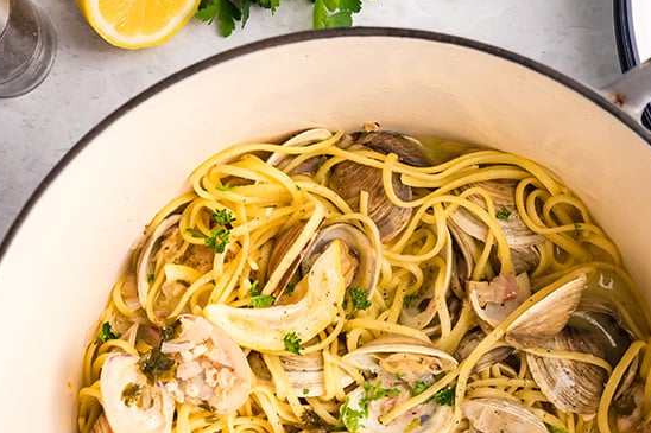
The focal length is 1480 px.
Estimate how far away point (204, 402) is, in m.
0.558
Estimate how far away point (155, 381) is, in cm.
55.0
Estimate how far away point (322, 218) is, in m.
0.566
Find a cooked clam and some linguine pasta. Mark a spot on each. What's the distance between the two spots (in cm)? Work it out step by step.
Cooked clam: pixel (291, 313), depth ≈ 56.2 cm
Linguine pasta: pixel (372, 382), depth ≈ 57.2 cm
Offset in the image plane ≈ 4.0 cm
Depth offset = 57.2 - 56.2 = 1.0 cm
Distance = √(offset in the image plane² + depth offset²) = √(4.0² + 1.0²) = 4.1 cm
